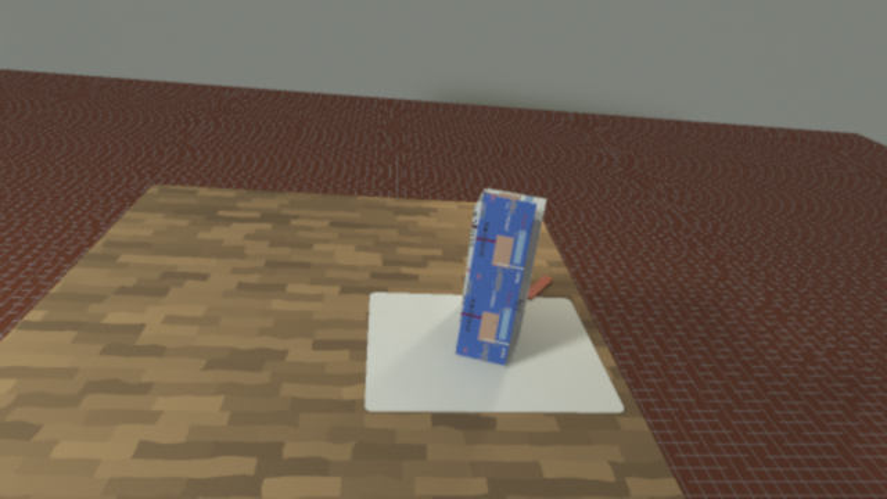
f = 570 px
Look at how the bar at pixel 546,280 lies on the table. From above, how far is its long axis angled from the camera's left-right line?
56 degrees
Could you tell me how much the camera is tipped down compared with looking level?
28 degrees
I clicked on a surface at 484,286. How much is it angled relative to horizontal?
71 degrees
